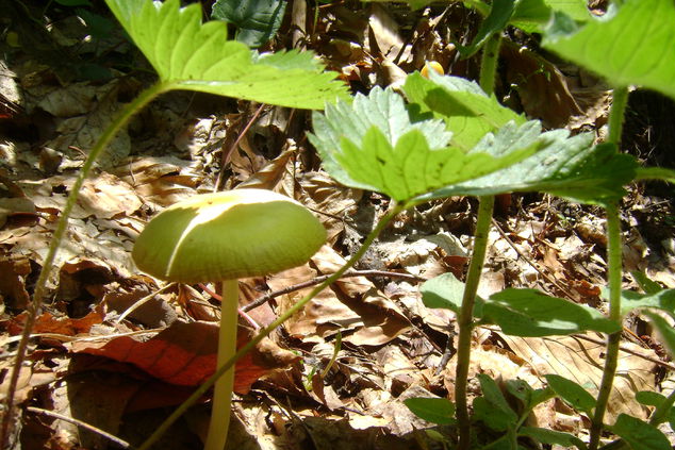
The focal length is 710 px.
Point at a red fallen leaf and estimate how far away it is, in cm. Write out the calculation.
Location: (190, 354)
Edges: (72, 346), (294, 361)
Span in pixels = √((294 - 72)² + (361 - 346)²) = 223 px
True span ≈ 6.8 cm
Depth = focal length × true span / span in pixels = 710 × 6.8 / 223 = 21.7 cm
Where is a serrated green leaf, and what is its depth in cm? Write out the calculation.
Location: (397, 149)
Edges: (312, 134), (538, 149)
Span in pixels = √((538 - 312)² + (149 - 134)²) = 226 px
True span ≈ 4.7 cm
Depth = focal length × true span / span in pixels = 710 × 4.7 / 226 = 14.8 cm
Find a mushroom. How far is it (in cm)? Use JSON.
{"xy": [225, 260], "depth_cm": 17.1}
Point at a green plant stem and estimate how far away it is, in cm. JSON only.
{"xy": [468, 328], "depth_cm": 19.0}
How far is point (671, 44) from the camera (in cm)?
12.1
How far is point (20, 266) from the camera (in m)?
0.255
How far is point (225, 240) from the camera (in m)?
0.172
